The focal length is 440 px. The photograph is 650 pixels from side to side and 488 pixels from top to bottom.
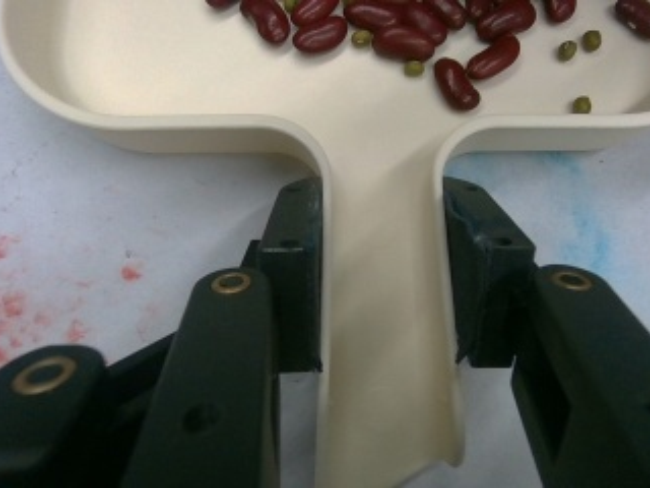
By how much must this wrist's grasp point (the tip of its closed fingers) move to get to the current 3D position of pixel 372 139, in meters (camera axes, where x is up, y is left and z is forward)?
(0.022, 0.000, 0.002)

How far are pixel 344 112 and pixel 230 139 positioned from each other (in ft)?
0.100

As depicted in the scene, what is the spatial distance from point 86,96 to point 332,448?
10.2 cm

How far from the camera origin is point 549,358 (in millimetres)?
67

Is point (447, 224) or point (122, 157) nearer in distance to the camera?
point (447, 224)

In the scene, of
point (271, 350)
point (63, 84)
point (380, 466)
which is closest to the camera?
point (271, 350)

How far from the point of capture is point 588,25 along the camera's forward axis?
11.6cm

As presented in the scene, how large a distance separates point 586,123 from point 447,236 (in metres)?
0.039

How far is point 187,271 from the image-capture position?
109 millimetres

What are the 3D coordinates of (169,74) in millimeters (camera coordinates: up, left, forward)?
(44, 40, 116)

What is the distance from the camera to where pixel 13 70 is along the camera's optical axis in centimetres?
9.8

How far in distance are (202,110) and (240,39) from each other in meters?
0.023

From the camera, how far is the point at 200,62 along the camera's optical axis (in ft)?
0.384

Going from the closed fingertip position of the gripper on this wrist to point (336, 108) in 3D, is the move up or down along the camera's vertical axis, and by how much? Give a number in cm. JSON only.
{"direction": "up", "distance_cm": 3.0}

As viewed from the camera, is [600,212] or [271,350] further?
[600,212]

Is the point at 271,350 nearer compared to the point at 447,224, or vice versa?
the point at 271,350

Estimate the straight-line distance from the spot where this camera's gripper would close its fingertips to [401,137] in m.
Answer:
0.023

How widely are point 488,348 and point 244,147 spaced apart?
0.072 metres

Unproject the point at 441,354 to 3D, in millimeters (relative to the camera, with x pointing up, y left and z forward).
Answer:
(-24, -25, 93)

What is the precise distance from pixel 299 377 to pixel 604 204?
0.090 meters

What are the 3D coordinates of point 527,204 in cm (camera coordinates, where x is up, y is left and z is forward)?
(1.0, -5.3, 11.1)

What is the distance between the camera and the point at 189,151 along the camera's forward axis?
11.4cm

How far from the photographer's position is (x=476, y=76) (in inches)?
4.33

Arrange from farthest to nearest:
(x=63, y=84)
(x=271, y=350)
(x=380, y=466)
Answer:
1. (x=63, y=84)
2. (x=380, y=466)
3. (x=271, y=350)

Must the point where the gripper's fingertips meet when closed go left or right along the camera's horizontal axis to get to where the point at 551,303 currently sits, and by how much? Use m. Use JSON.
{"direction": "right", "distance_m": 0.022}

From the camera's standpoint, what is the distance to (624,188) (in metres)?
0.112

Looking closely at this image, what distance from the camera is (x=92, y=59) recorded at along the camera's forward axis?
11.7cm
